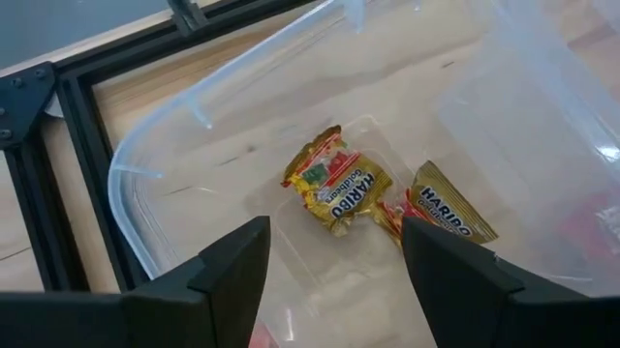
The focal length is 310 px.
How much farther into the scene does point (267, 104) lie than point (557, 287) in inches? 8.8 inches.
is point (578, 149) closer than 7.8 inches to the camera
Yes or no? No.
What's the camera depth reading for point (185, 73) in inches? 11.3 inches.
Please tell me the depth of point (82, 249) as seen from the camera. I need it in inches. 10.4 inches.
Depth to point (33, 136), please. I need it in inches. 10.4 inches.
